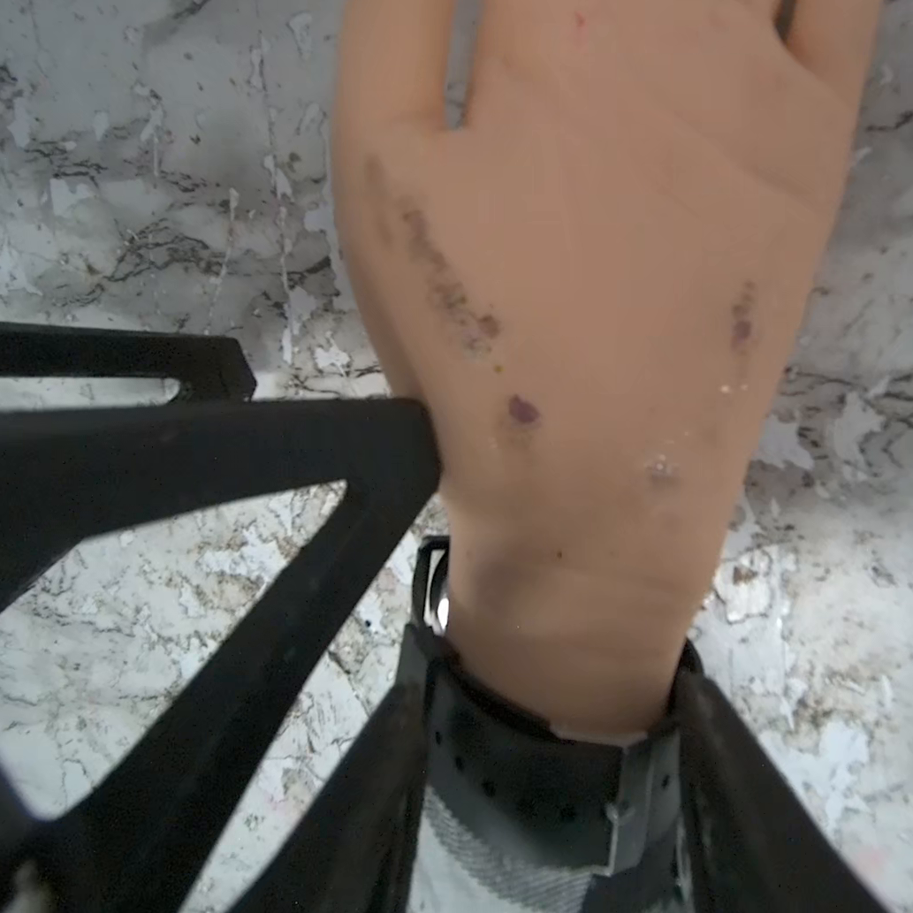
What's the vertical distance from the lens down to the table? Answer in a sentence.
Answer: The lens's height over the table is 5.2in.
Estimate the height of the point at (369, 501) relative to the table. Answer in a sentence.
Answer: Relative to the table, the height of the point at (369, 501) is 2.4in.
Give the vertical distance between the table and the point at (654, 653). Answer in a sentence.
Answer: The point at (654, 653) is 1.7in above the table.
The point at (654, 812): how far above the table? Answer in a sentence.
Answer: The point at (654, 812) is 1.9in above the table.
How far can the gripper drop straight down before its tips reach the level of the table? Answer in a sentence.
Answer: To bring its tips level with the table, the hand must descend 2.1in.
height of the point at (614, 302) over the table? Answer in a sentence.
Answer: The point at (614, 302) is 1.7in above the table.
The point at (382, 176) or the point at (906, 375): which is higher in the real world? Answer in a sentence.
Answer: The one that's higher is the point at (382, 176).
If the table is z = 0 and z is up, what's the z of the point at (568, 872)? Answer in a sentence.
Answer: The point at (568, 872) is 2.1in above the table.
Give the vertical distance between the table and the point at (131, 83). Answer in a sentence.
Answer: Relative to the table, the height of the point at (131, 83) is 0.0in.
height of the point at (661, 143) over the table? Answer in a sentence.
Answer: Measured up from the table, the point at (661, 143) is at 1.4in.
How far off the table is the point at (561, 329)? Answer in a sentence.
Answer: The point at (561, 329) is 1.8in above the table.
